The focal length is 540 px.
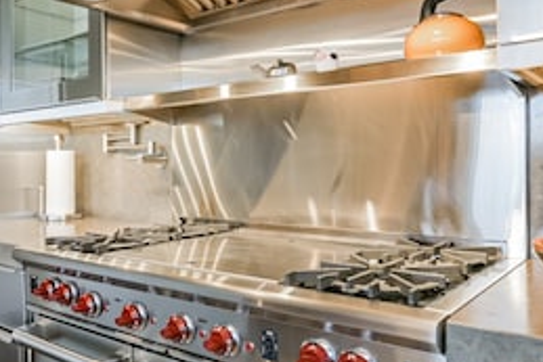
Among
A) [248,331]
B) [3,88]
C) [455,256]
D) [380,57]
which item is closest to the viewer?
[248,331]

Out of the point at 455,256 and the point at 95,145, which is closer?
the point at 455,256

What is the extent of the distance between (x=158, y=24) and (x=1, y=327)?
4.01 feet

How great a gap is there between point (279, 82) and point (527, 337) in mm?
908

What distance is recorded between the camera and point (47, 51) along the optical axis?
2240 mm

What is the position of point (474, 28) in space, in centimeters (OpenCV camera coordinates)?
(48, -37, 133)

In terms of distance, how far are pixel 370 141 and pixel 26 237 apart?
1211 millimetres

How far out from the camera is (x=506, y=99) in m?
1.45

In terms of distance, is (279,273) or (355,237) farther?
(355,237)

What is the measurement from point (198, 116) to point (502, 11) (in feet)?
3.97

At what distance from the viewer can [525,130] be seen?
143 centimetres

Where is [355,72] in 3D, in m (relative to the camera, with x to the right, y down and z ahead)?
(0.20, -0.27, 1.36)

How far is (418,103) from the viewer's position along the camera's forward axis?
158 cm

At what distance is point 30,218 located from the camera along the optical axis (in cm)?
246

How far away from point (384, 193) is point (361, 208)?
9cm

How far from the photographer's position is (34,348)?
1484 millimetres

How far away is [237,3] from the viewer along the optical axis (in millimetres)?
1952

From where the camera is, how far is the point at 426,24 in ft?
4.42

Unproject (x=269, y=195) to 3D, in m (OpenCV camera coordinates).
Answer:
(-0.02, 0.05, 1.89)

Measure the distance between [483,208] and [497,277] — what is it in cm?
32

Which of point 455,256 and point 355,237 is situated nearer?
point 455,256

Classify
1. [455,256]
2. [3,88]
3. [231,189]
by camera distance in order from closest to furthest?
1. [455,256]
2. [231,189]
3. [3,88]

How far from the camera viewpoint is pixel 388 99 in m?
1.63
